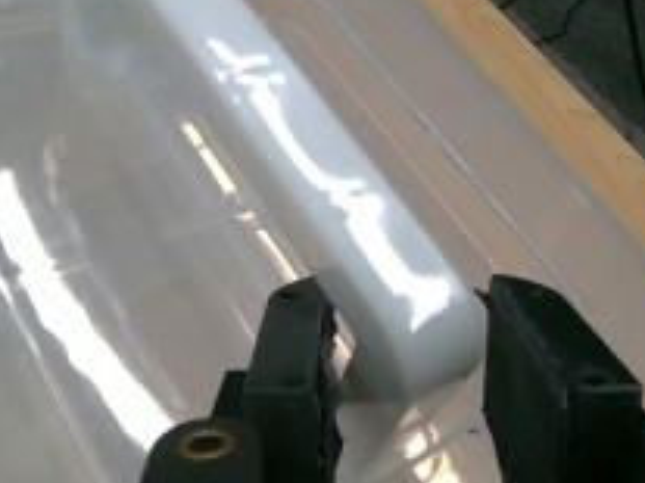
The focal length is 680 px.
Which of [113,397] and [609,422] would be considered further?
[113,397]

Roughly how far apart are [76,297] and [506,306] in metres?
0.279

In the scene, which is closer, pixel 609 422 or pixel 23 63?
pixel 609 422

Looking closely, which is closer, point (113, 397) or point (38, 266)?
point (113, 397)

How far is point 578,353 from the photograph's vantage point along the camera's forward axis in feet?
0.257

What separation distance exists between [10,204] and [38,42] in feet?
0.369

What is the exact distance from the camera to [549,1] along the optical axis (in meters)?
1.493

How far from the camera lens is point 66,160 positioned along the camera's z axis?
371 mm

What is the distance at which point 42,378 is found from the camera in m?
0.310

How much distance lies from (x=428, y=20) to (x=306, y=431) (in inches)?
16.75

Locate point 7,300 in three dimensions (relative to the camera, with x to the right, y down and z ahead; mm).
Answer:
(-149, 29, 327)

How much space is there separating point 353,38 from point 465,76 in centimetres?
7.6

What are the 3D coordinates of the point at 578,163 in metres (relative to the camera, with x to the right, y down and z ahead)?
(0.156, -0.047, 0.409)

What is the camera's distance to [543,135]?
1.371 ft

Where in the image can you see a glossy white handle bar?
(297,144)

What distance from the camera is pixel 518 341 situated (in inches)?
3.40

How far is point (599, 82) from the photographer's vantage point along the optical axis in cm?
138.9

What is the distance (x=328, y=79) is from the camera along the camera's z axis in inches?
16.62
